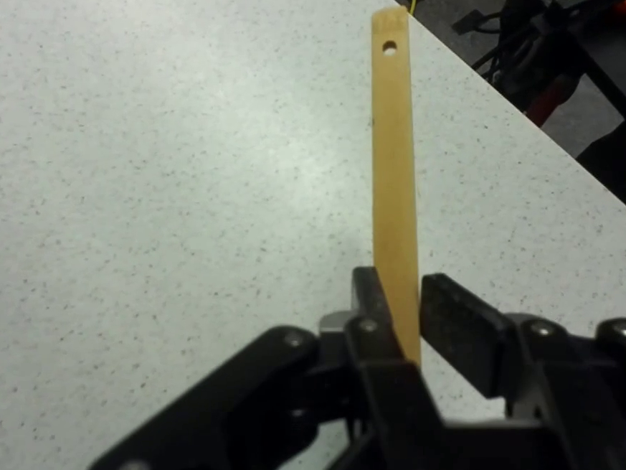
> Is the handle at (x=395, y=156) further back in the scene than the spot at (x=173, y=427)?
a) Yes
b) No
a)
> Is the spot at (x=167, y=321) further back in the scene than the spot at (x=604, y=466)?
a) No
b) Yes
b)
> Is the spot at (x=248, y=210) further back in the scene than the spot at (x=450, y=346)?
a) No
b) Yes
b)
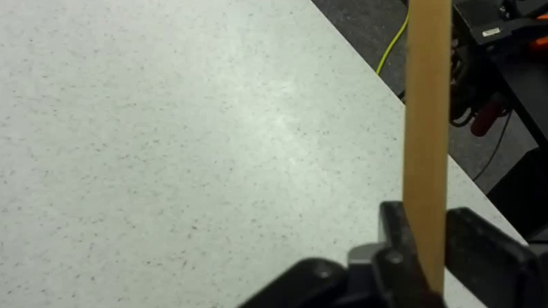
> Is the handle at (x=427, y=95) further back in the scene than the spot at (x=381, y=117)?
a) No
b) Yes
a)
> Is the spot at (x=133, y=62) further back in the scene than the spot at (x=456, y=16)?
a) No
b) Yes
a)
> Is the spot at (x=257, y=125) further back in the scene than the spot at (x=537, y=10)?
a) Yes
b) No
b)
